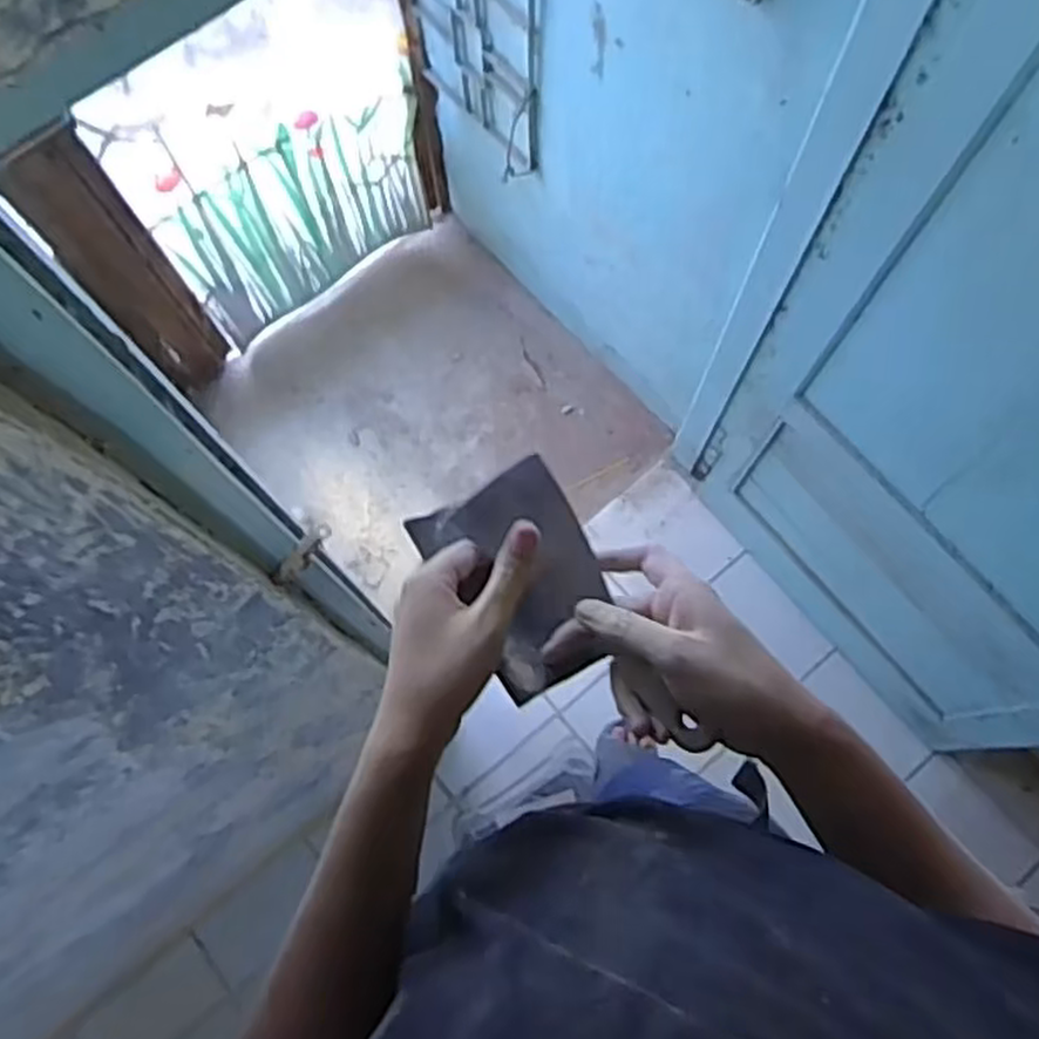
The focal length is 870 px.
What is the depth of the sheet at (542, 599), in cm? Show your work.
Edges: (474, 493), (580, 671)
True size ≈ 13.0 cm
Size in pixels = sqrt((580 - 474)^2 + (671 - 493)^2) = 207 px
Distance from the camera = focal length * true size / size in pixels = 870 * 13.0 / 207 = 54.6 cm
